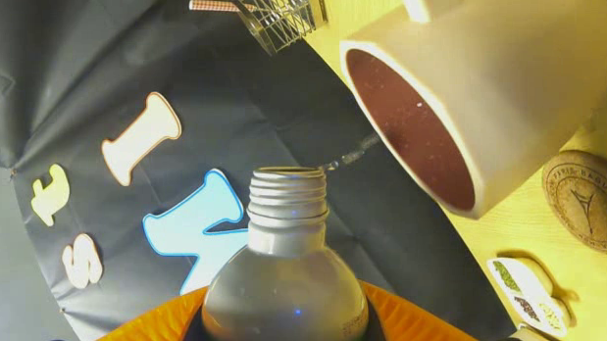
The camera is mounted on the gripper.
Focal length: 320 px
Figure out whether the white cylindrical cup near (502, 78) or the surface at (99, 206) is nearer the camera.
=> the white cylindrical cup near (502, 78)
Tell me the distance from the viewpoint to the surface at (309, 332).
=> around 0.092m
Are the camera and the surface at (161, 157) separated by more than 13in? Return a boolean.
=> true
